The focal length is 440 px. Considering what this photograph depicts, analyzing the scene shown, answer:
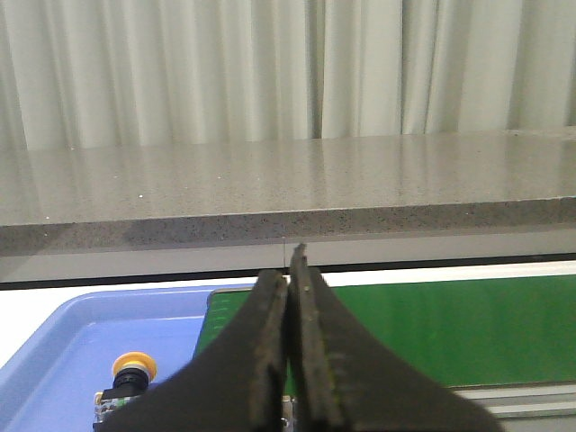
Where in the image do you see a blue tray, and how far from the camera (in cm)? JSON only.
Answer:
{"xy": [54, 347], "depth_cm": 45.7}

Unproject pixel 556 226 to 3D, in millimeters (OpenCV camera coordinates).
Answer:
(363, 38, 607)

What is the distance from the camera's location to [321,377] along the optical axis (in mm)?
64

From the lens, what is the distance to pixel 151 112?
1078 millimetres

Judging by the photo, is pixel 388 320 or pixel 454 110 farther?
pixel 454 110

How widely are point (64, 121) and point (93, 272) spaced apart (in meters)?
0.619

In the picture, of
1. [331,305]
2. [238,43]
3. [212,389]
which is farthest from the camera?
[238,43]

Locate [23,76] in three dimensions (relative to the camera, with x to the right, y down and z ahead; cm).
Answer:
(-59.7, -27.6, 101.2)

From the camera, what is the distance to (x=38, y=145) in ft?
3.502

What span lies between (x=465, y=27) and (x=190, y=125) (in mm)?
681

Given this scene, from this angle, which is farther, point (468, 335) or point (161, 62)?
point (161, 62)

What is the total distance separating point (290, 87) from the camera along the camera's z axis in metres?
1.045

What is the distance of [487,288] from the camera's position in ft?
1.385

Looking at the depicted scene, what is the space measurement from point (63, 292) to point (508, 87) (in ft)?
3.311

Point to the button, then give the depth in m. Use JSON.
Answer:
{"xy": [132, 362], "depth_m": 0.398}

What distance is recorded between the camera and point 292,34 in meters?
1.009

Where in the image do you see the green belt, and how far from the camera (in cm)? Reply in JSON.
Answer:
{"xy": [449, 328], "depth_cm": 36.5}

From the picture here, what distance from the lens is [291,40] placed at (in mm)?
1012

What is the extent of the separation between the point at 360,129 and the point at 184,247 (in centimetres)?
63.1

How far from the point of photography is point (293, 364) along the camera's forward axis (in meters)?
0.105
